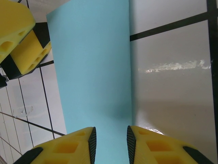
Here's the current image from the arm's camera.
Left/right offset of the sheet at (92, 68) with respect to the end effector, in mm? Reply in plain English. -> The side-to-side move that centers the gripper on the sheet at (92, 68) is 17 mm to the left.
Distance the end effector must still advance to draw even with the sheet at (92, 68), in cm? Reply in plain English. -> In the gripper's forward direction, the gap from the tips to the sheet at (92, 68) measures 4.4 cm.
